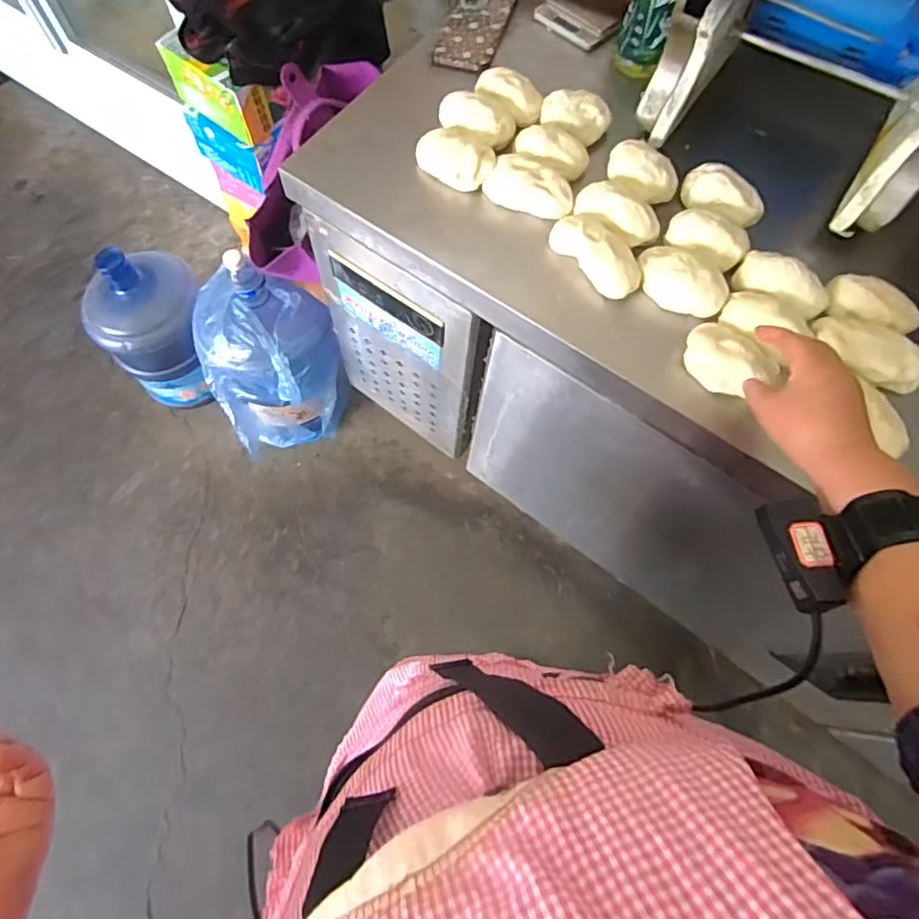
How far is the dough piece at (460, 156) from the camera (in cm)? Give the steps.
Edge pixels: (421, 137), (486, 176)
Real span ≈ 9.1 cm
Apparent span = √((486 − 421)² + (176 − 137)²) = 76 px
Focal length ≈ 600 px
Distance from the camera = focal length × real span / apparent span = 600 × 9.1 / 76 = 71.8 cm
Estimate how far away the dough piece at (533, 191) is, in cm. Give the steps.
Edge pixels: (486, 176), (573, 206)
Real span ≈ 10.5 cm
Apparent span = √((573 − 486)² + (206 − 176)²) = 92 px
Distance from the camera = focal length × real span / apparent span = 600 × 10.5 / 92 = 68.5 cm
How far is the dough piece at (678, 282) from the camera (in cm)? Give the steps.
Edge pixels: (638, 262), (729, 292)
Real span ≈ 9.9 cm
Apparent span = √((729 − 638)² + (292 − 262)²) = 96 px
Distance from the camera = focal length × real span / apparent span = 600 × 9.9 / 96 = 61.9 cm
